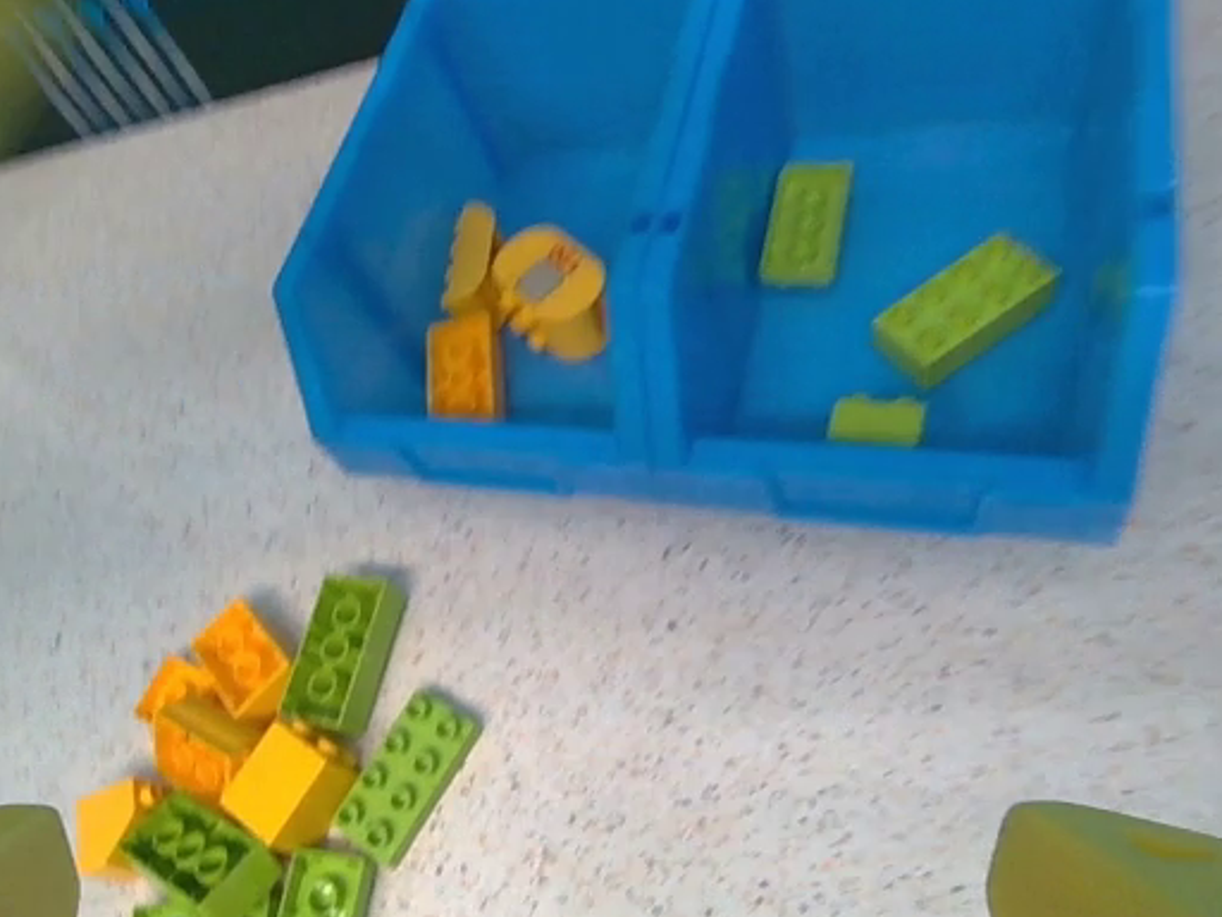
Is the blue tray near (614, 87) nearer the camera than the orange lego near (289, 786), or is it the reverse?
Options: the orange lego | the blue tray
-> the orange lego
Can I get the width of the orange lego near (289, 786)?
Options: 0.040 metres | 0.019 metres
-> 0.040 metres
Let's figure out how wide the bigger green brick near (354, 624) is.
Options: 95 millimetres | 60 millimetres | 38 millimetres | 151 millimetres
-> 38 millimetres
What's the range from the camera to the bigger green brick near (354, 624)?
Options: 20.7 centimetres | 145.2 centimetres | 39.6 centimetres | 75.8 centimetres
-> 39.6 centimetres
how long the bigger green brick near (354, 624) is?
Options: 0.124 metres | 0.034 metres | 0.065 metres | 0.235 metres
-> 0.065 metres
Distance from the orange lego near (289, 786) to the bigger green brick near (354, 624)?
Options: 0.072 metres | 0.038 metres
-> 0.072 metres
